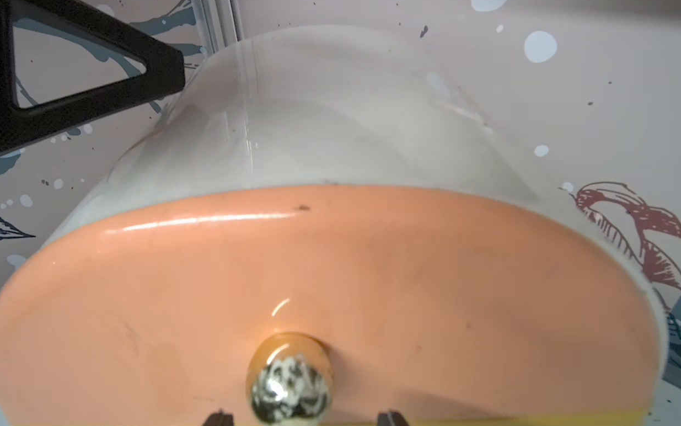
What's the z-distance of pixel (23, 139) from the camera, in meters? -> Close to 0.120 meters.
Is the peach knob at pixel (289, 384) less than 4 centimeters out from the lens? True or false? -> False
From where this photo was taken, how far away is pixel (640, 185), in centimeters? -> About 32.3 centimeters.
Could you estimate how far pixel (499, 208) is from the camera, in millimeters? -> Roughly 86 millimeters.
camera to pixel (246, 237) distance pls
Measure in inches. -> Roughly 3.1 inches from the viewpoint.
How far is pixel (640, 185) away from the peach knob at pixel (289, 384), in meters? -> Roughly 0.348 meters.
